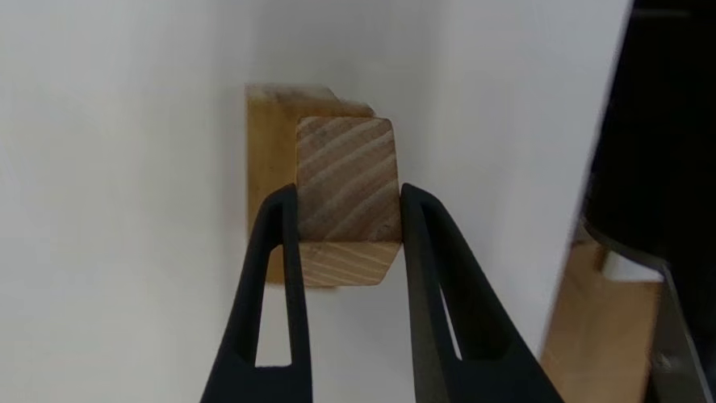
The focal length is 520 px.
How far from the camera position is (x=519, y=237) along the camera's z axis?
0.231 metres

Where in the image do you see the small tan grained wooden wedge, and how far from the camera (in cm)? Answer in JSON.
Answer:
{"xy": [347, 182], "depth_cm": 12.1}

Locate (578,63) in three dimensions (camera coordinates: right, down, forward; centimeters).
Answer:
(8.3, -5.2, 20.6)

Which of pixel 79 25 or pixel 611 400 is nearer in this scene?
pixel 79 25

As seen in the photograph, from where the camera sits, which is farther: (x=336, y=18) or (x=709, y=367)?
(x=709, y=367)

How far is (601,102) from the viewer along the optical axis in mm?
215

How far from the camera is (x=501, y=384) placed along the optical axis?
0.075 metres

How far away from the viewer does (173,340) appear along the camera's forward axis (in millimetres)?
214

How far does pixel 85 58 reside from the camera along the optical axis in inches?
6.58

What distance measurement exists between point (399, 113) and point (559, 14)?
0.067 meters

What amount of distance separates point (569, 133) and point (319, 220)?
139mm

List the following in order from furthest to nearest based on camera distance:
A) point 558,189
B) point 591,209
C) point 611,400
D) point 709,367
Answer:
point 611,400 > point 591,209 > point 709,367 > point 558,189

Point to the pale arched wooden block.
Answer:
(269, 145)

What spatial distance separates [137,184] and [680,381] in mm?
294

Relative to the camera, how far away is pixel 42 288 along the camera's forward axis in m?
0.193

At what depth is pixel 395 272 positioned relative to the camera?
0.736 feet

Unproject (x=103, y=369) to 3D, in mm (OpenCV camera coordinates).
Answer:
(-110, 72, 213)

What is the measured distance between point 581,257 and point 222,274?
1132 millimetres

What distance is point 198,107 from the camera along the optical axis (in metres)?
0.181
